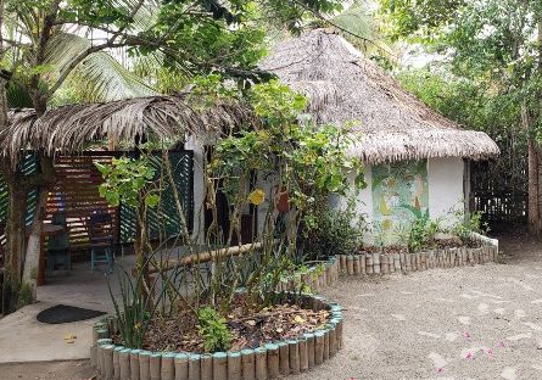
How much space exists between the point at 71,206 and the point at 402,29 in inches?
278

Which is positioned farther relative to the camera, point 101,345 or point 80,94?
point 80,94

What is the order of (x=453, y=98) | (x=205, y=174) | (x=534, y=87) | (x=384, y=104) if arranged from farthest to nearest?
(x=453, y=98) > (x=384, y=104) > (x=534, y=87) > (x=205, y=174)

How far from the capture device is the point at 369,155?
8.38 meters

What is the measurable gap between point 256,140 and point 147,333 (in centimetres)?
168

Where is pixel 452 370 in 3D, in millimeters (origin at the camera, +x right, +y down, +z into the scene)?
(1310, 1304, 4287)

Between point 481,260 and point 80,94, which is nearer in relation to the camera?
point 481,260

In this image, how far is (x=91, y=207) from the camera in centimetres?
873

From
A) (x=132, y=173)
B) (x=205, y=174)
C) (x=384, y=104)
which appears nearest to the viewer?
(x=132, y=173)

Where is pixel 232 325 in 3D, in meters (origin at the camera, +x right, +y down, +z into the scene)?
(-0.30, 1.05, 4.63)

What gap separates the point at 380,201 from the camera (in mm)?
8934

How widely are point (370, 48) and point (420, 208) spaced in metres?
11.2

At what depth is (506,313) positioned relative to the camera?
590 centimetres

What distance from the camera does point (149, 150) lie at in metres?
4.48

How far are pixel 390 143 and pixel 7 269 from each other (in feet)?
17.1

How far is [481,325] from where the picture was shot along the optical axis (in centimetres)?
549

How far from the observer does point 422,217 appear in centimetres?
899

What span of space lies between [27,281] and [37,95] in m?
1.91

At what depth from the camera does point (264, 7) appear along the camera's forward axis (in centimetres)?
688

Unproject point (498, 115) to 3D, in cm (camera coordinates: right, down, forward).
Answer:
(381, -125, 982)

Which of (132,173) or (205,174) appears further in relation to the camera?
(205,174)

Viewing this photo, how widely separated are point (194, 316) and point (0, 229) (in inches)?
166

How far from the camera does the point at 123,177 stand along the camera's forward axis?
4167 mm
